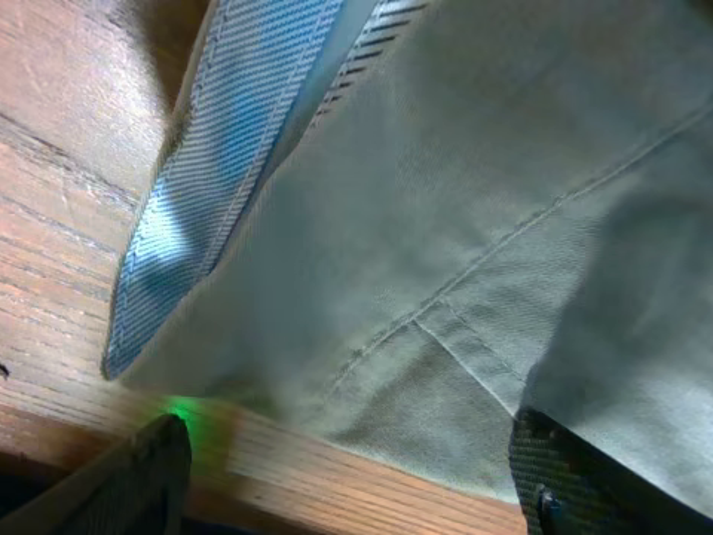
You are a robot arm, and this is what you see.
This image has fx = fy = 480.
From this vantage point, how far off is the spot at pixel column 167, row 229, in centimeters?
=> 8.7
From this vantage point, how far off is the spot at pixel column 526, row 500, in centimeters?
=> 8.8
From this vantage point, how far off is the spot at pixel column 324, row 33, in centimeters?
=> 6.9
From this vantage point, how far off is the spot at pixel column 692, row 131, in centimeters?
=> 7.7
